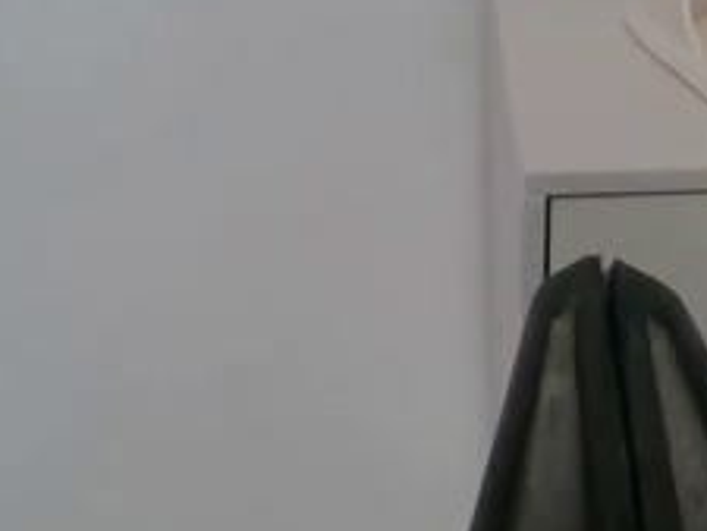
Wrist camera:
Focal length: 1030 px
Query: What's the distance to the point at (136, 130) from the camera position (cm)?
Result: 69.6 centimeters, roughly.
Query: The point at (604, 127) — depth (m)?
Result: Somewhere near 0.406 meters.
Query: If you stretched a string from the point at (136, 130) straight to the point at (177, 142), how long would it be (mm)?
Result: I get 26 millimeters.
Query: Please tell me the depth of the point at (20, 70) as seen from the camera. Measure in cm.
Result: Close to 67.8 centimeters.
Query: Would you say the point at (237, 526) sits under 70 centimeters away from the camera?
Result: no
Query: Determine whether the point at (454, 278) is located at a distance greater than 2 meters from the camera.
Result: no
